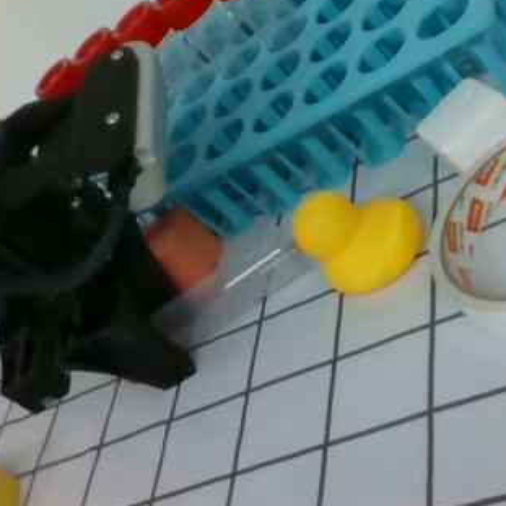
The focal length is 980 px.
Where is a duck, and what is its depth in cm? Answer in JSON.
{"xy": [366, 243], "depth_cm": 36.8}
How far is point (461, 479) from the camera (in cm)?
30.2
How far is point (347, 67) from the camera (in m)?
0.417
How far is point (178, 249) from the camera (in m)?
0.447
